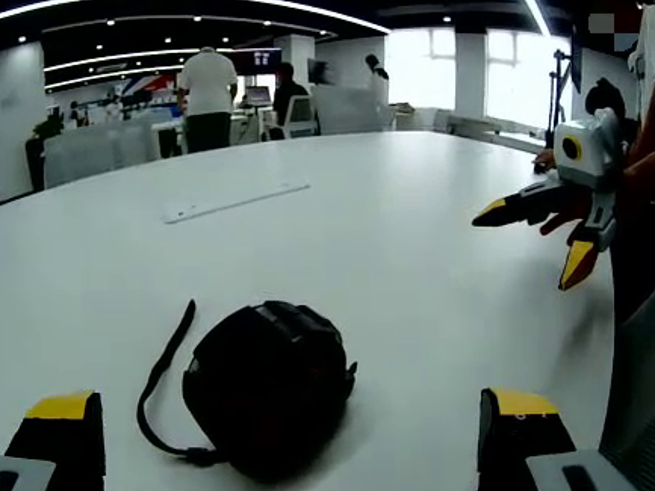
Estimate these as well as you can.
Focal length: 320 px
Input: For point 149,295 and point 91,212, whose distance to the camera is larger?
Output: point 91,212
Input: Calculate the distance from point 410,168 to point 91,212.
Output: 30.1 inches
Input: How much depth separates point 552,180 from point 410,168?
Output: 20.0 inches
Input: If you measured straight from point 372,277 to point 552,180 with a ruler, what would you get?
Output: 9.7 inches
